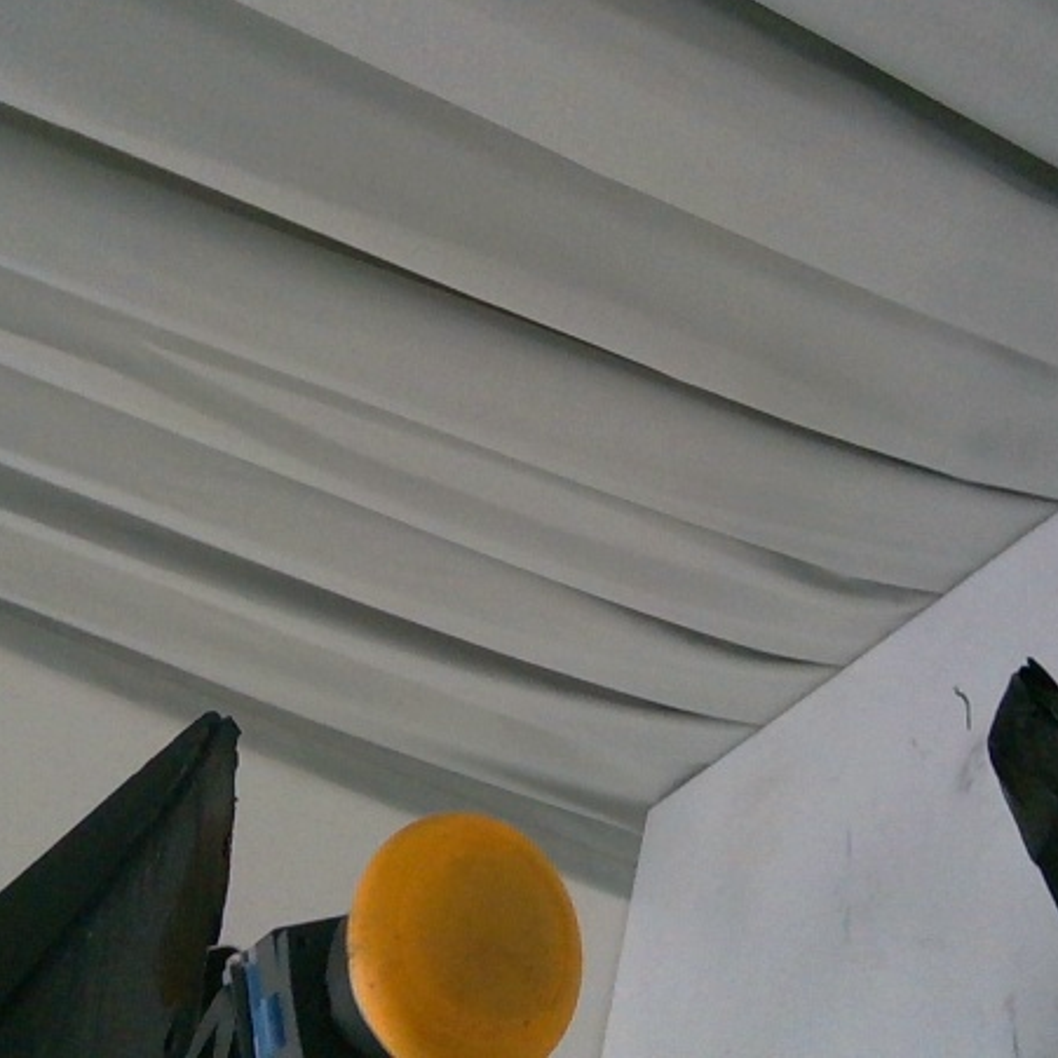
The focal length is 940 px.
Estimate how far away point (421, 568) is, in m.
0.66
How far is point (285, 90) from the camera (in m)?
0.39
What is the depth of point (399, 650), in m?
0.76
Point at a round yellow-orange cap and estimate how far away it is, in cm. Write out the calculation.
Pixel: (463, 930)
Opposite edges: (348, 936), (578, 936)
Size in pixels = 578 - 348 = 230 px
Real size ≈ 3.4 cm
Distance = focal length × real size / size in pixels = 940 × 3.4 / 230 = 13.9 cm
